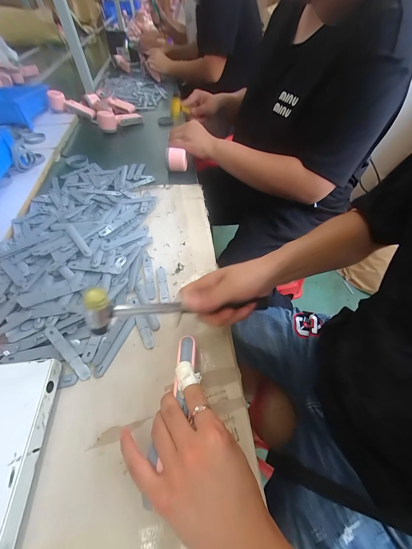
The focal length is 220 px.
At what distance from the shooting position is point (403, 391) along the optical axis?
24.3 cm

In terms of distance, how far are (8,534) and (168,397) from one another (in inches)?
6.91

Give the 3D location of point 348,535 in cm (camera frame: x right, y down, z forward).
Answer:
(20.0, 36.6, 31.2)

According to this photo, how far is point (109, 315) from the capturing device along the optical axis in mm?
258

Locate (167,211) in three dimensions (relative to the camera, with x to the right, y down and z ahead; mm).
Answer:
(-92, -150, 528)

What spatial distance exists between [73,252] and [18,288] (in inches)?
3.88

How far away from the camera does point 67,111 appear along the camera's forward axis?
86.9 centimetres

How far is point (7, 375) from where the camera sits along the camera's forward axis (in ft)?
0.901

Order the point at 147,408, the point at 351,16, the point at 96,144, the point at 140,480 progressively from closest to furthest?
the point at 140,480 < the point at 147,408 < the point at 351,16 < the point at 96,144

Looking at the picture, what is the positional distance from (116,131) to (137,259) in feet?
1.995

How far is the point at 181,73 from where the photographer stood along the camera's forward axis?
1147 millimetres

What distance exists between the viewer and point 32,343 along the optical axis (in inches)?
12.55

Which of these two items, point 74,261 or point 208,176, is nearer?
point 74,261

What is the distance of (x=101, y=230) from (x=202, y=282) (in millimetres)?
278

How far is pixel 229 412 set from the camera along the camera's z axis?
289mm

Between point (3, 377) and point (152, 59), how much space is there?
4.494 feet

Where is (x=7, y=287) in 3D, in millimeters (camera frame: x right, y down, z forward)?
(-327, 21, 368)

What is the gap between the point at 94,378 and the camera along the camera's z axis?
30.8cm

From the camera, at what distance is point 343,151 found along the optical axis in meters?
0.486

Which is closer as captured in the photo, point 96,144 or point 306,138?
point 306,138

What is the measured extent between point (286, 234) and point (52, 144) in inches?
31.98

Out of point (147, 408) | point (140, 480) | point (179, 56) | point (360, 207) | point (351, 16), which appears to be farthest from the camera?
point (179, 56)

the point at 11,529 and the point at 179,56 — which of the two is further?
the point at 179,56
